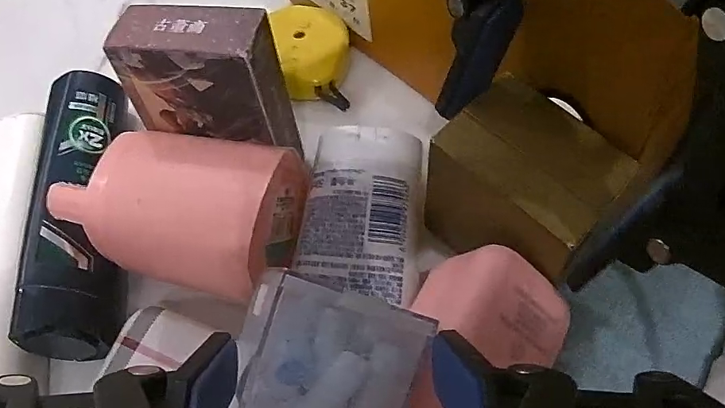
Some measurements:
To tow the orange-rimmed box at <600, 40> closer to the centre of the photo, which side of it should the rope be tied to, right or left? left
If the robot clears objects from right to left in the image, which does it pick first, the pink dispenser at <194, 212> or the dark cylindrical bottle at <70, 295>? the pink dispenser
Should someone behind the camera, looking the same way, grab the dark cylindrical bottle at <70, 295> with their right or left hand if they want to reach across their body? right
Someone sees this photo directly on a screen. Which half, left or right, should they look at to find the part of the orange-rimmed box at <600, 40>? right
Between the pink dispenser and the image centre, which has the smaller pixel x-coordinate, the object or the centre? the object
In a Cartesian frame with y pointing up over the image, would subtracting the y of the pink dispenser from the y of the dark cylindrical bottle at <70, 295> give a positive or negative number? negative
